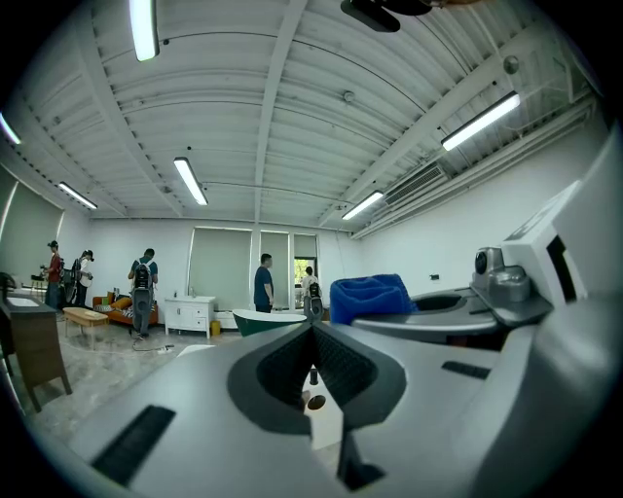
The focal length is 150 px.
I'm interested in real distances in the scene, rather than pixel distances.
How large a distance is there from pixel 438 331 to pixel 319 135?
87.24 inches

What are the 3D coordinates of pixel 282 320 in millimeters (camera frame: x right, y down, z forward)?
(-440, 1136, 2229)

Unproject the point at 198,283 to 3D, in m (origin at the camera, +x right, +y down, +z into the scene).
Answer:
(-2.692, 0.800, 3.007)

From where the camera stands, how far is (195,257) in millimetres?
3106

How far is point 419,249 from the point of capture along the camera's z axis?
2.930 m

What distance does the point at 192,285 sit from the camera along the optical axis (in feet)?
9.641

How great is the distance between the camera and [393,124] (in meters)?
1.394

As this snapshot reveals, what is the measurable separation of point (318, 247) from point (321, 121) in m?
3.216

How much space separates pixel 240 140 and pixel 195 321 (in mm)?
3311

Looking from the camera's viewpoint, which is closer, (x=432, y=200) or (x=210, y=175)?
(x=210, y=175)

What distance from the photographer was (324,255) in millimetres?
4289

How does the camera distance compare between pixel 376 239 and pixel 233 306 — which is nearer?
pixel 233 306

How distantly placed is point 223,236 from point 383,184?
12.853 feet

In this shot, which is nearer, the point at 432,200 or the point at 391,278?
the point at 391,278

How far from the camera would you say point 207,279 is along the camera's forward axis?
3125mm

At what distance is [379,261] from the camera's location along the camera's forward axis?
4.059m

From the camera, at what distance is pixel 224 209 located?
10.698 feet

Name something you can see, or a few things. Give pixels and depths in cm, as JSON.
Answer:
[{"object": "cloth", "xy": [369, 295], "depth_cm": 12.2}]
